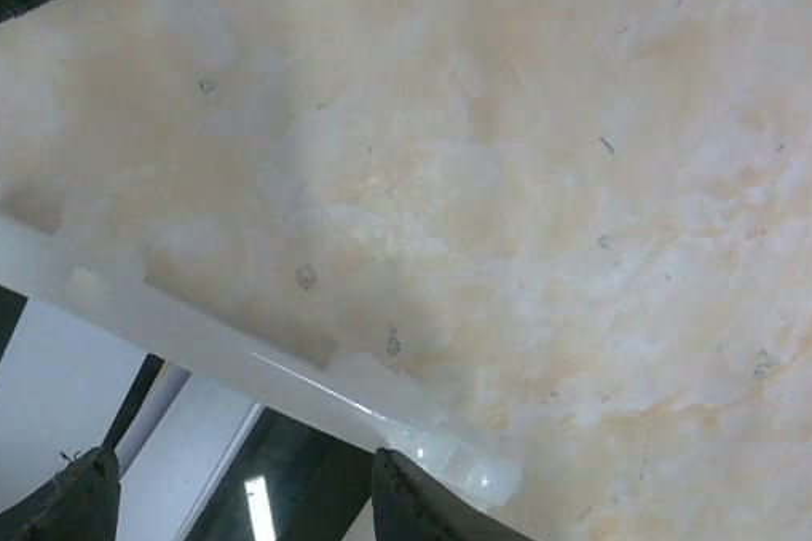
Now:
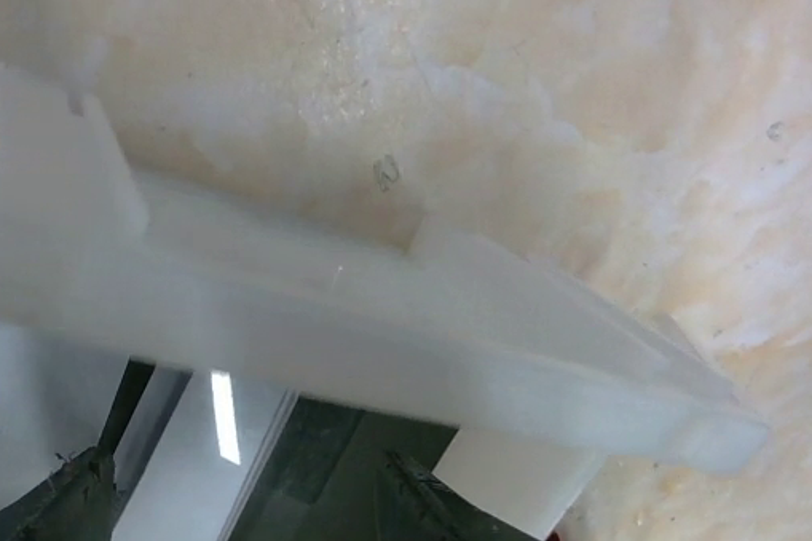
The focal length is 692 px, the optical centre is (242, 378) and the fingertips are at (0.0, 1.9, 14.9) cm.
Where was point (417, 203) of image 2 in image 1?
[332, 297]
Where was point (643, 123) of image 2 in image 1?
[496, 238]
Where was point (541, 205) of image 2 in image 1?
[430, 296]
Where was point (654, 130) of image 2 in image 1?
[506, 242]
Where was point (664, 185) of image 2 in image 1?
[525, 282]
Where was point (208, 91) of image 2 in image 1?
[177, 224]
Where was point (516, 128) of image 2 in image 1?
[398, 243]
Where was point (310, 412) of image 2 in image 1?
[244, 466]
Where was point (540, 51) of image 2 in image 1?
[406, 193]
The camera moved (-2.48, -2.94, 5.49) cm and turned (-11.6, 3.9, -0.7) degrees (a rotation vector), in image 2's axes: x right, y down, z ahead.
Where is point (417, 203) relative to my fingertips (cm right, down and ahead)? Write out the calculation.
Match in image 1: (332, 297)
Lens distortion: small
Without the rotation = (332, 297) rotated by (11.6, -3.9, 0.7) degrees = (289, 151)
Shift in x = 289 - 417 = -128 px
Pixels from centre = 289 - 242 = 47 px
Depth = (focal length * move right - pixels from centre * move ahead) / shift = (692 * (-2.48) - 47 * 5.49) / (-128) = (-1716.16 - 258.03) / (-128) = -1974.19 / (-128) = 15.4 cm
Right of the camera = (x - centre x) * depth / focal length = (417 - 242) * 15.4 / 692 = 3.9 cm
Down from the camera = (y - centre y) * depth / focal length = (203 - 378) * 15.4 / 692 = -3.9 cm
Offset = (right, down, depth) - fingertips = (3.9, -3.9, 15.4) - (0.0, 1.9, 14.9) = (3.9, -5.8, 0.5) cm
Is that point where the fingertips would close? no
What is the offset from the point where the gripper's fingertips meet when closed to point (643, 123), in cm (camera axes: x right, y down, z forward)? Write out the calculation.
Match in image 1: (496, 238)
Lens distortion: small
Without the rotation = (496, 238) rotated by (11.6, -3.9, 0.7) degrees = (460, 92)
Shift in x = 460 - 643 = -183 px
Pixels from centre = 460 - 242 = 218 px
Depth = (focal length * move right - pixels from centre * move ahead) / shift = (692 * (-2.48) - 218 * 5.49) / (-183) = (-1716.16 - 1196.82) / (-183) = -2912.98 / (-183) = 15.9 cm
Right of the camera ~ 9.3 cm
Down from the camera ~ -6.0 cm
Offset = (right, down, depth) - fingertips = (9.3, -6.0, 15.9) - (0.0, 1.9, 14.9) = (9.3, -7.9, 1.0) cm
Is that point where the fingertips would close? no
